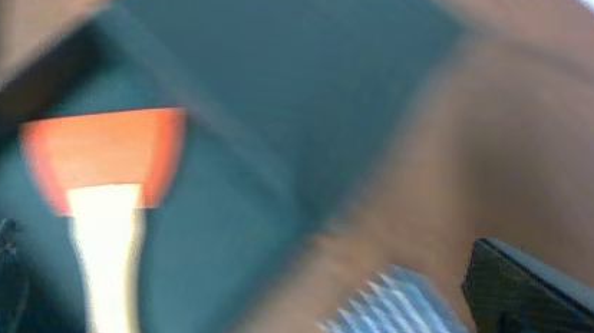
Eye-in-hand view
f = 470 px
- Going 44cm along the direction the fingers point: short of the wooden handle at x=109, y=218 still? Yes or no?
- no
- By how much, and which way, is the wooden handle at x=109, y=218 off to the side of the gripper?
- 9.4cm left
